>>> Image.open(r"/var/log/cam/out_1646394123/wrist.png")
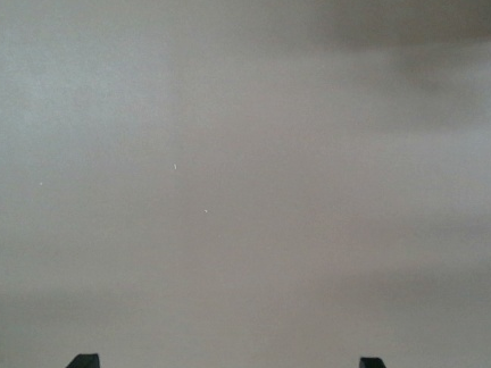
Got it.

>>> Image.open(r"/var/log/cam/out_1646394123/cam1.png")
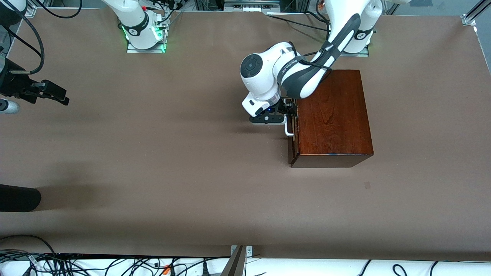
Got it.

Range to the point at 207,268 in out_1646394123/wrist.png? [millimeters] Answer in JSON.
{"value_mm": 570}

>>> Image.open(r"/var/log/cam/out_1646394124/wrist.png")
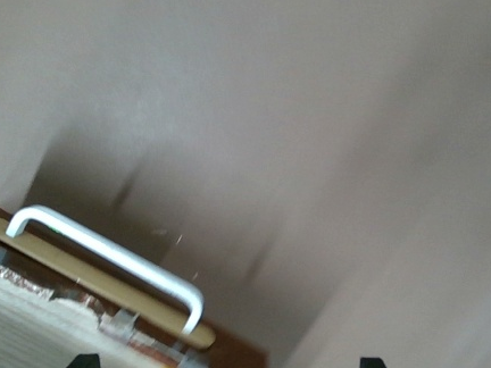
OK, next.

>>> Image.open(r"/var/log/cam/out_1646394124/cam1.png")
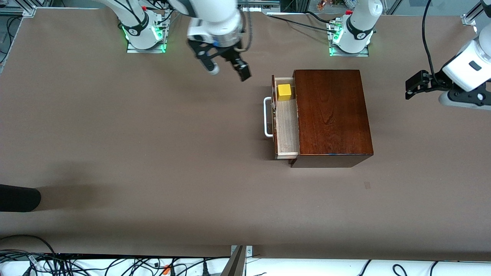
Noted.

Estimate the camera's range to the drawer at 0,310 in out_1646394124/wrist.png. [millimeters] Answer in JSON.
{"value_mm": 399}

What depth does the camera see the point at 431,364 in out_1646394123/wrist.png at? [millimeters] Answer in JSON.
{"value_mm": 569}

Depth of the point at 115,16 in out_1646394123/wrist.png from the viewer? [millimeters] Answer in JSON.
{"value_mm": 538}

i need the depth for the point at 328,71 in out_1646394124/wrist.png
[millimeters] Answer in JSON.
{"value_mm": 456}

